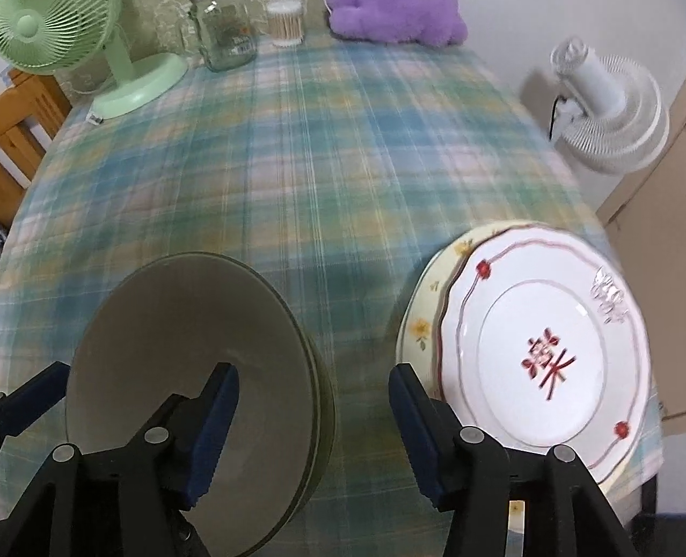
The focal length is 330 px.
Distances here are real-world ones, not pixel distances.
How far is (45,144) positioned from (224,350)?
2.580 ft

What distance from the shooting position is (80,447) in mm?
100

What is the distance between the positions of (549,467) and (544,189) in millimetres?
312

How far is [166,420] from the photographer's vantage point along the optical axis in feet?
0.254

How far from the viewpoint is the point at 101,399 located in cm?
11.8

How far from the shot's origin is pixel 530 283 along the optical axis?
0.670 ft

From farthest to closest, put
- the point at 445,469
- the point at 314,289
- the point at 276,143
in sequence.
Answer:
the point at 276,143
the point at 314,289
the point at 445,469

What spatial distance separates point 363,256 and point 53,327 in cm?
28.5

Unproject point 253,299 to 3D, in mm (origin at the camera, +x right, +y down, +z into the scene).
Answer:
(-33, 8, 118)

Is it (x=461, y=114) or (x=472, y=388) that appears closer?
(x=472, y=388)

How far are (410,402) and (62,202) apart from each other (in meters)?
0.420

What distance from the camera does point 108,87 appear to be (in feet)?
1.207

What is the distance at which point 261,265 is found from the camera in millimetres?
244

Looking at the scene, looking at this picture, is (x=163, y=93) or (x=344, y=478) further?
(x=163, y=93)

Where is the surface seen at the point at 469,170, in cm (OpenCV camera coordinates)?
(12.5, -10.5, 29.5)

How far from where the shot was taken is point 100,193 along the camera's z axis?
0.284 meters

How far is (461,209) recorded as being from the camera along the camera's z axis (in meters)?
0.272

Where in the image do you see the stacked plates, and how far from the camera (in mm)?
(546, 342), 192 mm
